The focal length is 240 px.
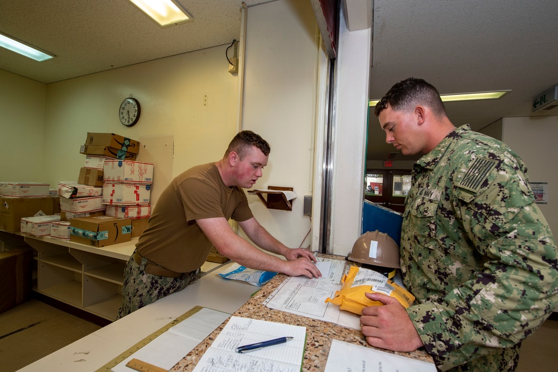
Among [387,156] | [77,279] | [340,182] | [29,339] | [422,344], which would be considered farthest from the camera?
[387,156]

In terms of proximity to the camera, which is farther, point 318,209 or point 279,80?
point 279,80

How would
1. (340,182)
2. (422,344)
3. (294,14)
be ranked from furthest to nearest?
(294,14), (340,182), (422,344)

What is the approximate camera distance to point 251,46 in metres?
1.86

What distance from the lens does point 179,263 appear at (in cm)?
135

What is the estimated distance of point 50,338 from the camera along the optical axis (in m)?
2.25

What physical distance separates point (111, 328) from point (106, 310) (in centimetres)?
172

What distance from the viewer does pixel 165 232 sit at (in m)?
1.33

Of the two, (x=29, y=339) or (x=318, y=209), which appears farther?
(x=29, y=339)

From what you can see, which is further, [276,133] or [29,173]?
[29,173]

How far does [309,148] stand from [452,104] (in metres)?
2.82

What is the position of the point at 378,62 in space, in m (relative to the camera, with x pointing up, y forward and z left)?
(1.20, 2.30, -0.97)

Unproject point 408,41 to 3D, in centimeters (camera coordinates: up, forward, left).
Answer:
(117, 191, -105)

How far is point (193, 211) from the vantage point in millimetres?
1145

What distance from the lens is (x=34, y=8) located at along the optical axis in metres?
2.06

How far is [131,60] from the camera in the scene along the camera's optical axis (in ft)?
9.29

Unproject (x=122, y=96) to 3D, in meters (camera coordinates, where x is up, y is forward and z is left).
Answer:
(1.13, 2.99, 1.98)

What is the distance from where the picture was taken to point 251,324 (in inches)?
25.4

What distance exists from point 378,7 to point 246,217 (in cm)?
164

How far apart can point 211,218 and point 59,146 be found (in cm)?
386

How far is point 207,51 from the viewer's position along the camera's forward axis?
8.15 ft

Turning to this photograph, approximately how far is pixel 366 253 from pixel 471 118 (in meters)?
3.94

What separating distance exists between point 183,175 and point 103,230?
1.51 meters
